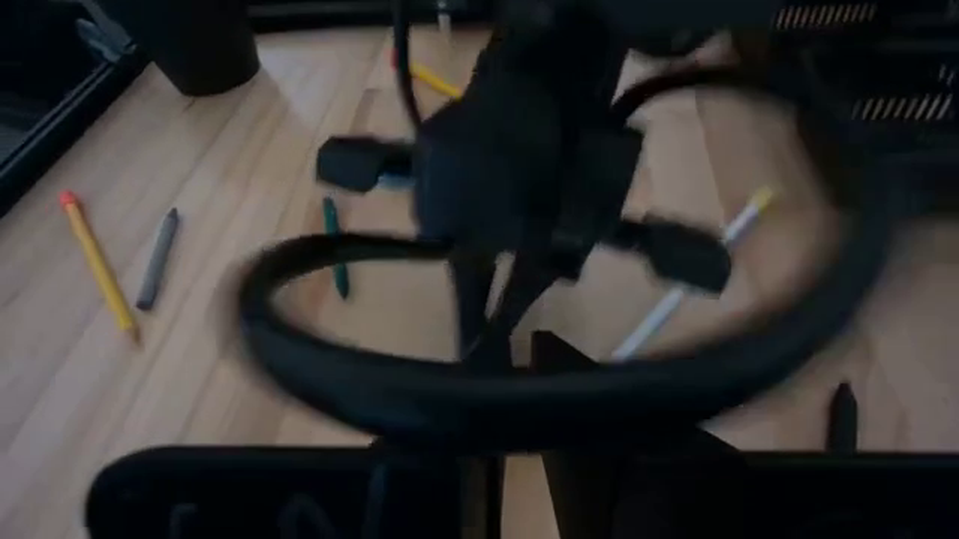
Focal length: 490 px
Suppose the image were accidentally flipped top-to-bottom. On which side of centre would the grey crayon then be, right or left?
left

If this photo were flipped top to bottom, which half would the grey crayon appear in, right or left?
left

